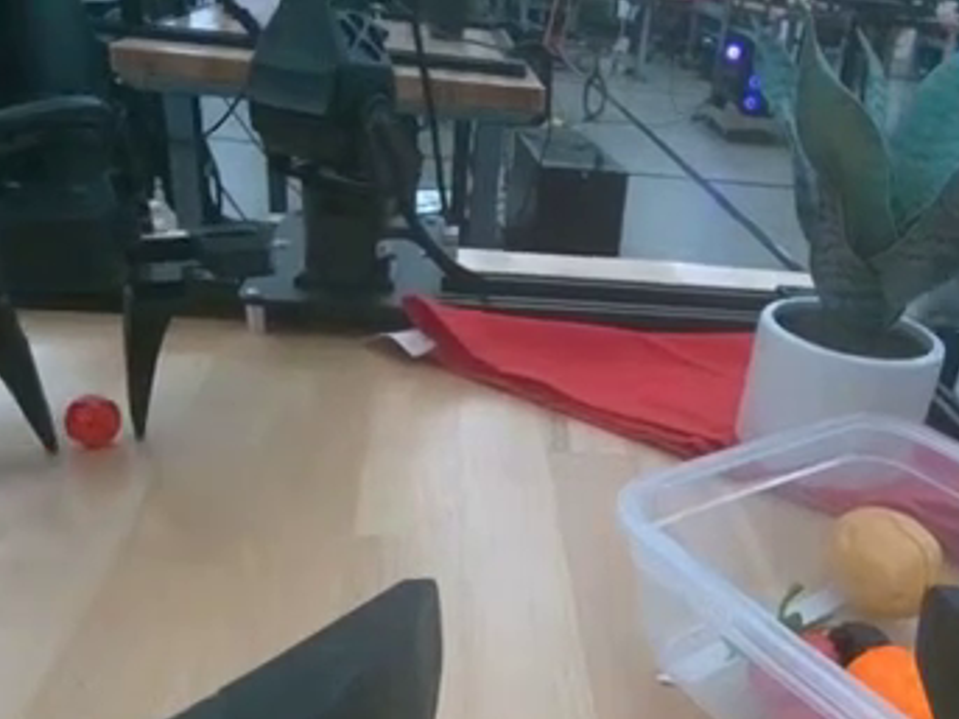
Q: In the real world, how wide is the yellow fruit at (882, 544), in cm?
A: Probably around 4.3 centimeters.
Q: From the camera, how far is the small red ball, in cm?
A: That's 43.3 centimeters.
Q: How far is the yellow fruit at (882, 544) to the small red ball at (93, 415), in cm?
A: Looks like 36.9 centimeters.
